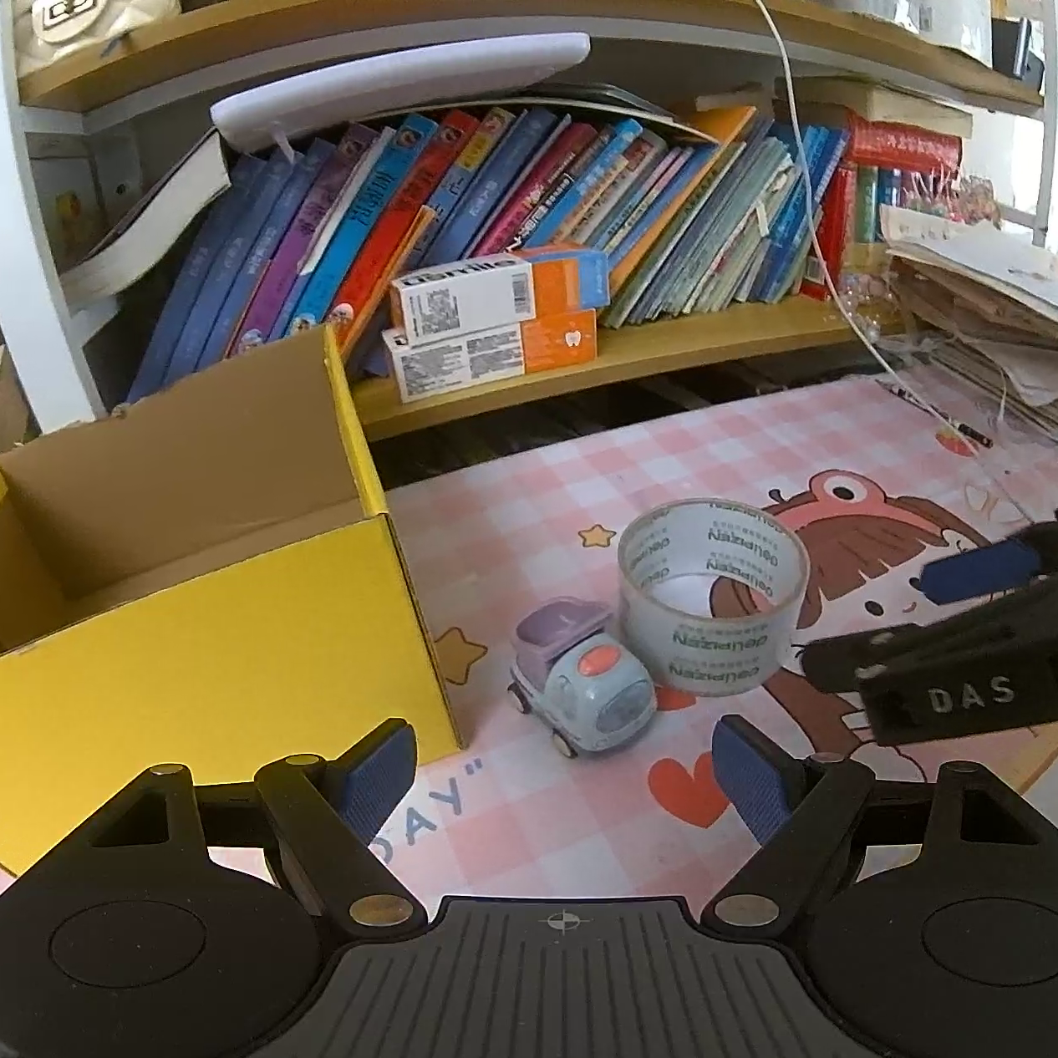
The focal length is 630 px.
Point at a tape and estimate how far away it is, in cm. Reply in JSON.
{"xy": [679, 548], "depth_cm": 30.3}
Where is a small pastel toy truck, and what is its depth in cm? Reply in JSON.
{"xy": [576, 677], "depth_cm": 22.1}
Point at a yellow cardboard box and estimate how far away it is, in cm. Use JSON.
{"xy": [126, 635], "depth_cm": 14.7}
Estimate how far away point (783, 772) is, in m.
0.099
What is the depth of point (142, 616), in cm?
14.6
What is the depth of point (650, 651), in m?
0.255
